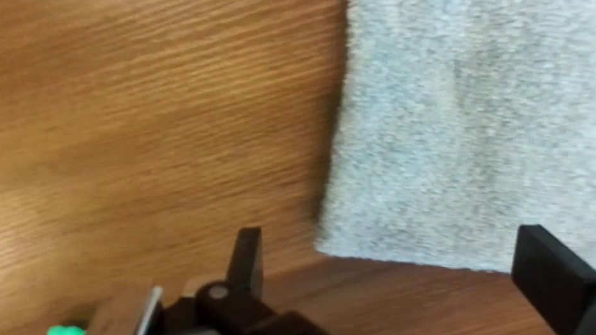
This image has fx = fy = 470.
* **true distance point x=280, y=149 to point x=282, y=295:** 8.1 cm
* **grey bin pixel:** Not in view
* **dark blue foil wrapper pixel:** No dark blue foil wrapper visible
